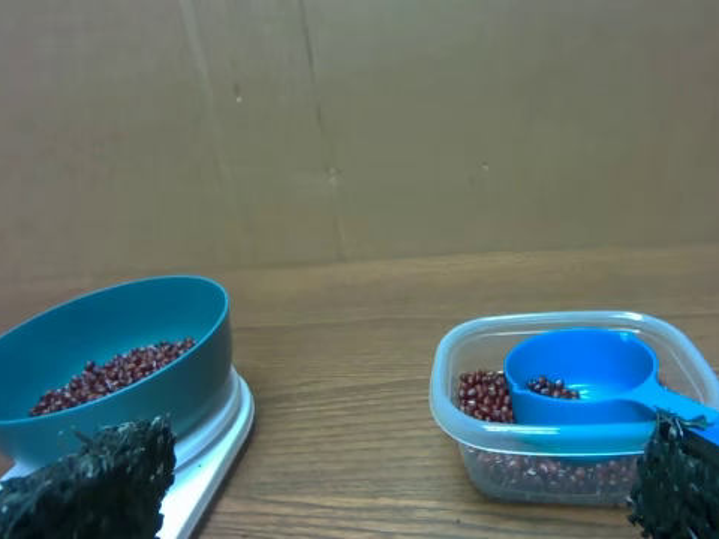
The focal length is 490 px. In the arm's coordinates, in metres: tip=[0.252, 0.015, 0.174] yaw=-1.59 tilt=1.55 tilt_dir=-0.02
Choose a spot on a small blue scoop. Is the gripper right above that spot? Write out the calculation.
Small blue scoop: at (601, 360)
Where the gripper would land: below the image
Offset right in the image ≈ 0.110 m
Offset up in the image ≈ 0.194 m
Image right, in the arm's axes = (cos(yaw), sin(yaw)) = (cos(-1.59), sin(-1.59)) = (-0.019, -1.000)
Image up, in the arm's axes = (-sin(yaw), cos(yaw)) = (1.000, -0.019)
Move = offset right × image right + offset up × image up = 0.110 × (-0.019, -1.000) + 0.194 × (1.000, -0.019) = (0.192, -0.114) m
Target = tip + move = (0.252, 0.015) + (0.192, -0.114) = (0.444, -0.099) m
Length of the move = √(0.192² + (-0.114)²) = 0.223 m
Lined up (within 0.02 m)? 0.223 ≥ 0.02, so no
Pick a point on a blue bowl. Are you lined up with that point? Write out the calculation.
Blue bowl: at (138, 313)
Where the gripper would land: below the image
Offset right in the image ≈ -0.244 m
Offset up in the image ≈ 0.275 m
Image right, in the arm's axes = (cos(yaw), sin(yaw)) = (cos(-1.59), sin(-1.59)) = (-0.019, -1.000)
Image up, in the arm's axes = (-sin(yaw), cos(yaw)) = (1.000, -0.019)
Move = offset right × image right + offset up × image up = -0.244 × (-0.019, -1.000) + 0.275 × (1.000, -0.019) = (0.280, 0.239) m
Target = tip + move = (0.252, 0.015) + (0.280, 0.239) = (0.532, 0.254) m
Length of the move = √(0.280² + 0.239²) = 0.368 m
Lined up (within 0.02 m)? 0.368 ≥ 0.02, so no
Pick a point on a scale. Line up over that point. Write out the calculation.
Scale: at (208, 446)
Where the gripper would land: below the image
Offset right in the image ≈ -0.159 m
Offset up in the image ≈ 0.175 m
Image right, in the arm's axes = (cos(yaw), sin(yaw)) = (cos(-1.59), sin(-1.59)) = (-0.019, -1.000)
Image up, in the arm's axes = (-sin(yaw), cos(yaw)) = (1.000, -0.019)
Move = offset right × image right + offset up × image up = -0.159 × (-0.019, -1.000) + 0.175 × (1.000, -0.019) = (0.178, 0.156) m
Target = tip + move = (0.252, 0.015) + (0.178, 0.156) = (0.430, 0.171) m
Length of the move = √(0.178² + 0.156²) = 0.237 m
Lined up before the move (within 0.02 m)? 0.237 ≥ 0.02, so no
